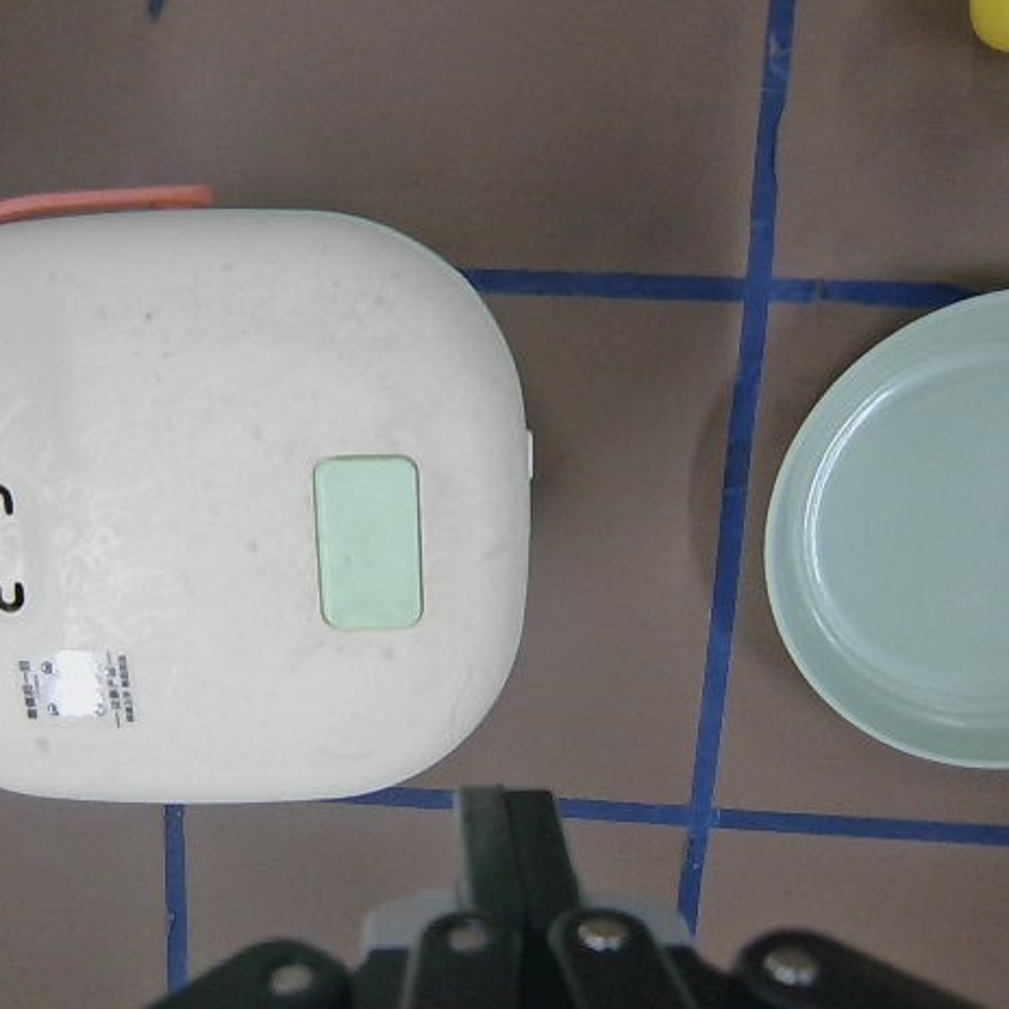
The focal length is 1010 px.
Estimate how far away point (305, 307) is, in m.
0.245
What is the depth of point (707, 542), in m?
0.438
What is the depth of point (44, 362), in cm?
24.9
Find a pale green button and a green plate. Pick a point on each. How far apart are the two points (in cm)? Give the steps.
Pale green button: at (364, 492), depth ≈ 25.0 cm
Green plate: at (942, 520), depth ≈ 42.0 cm
Difference in the image plane ≈ 23.0 cm
Depth difference = 42.0 - 25.0 = 17.0 cm
Distance = sqrt(difference in the image plane^2 + depth difference^2) = sqrt(23.0^2 + 17.0^2) = 28.6 cm
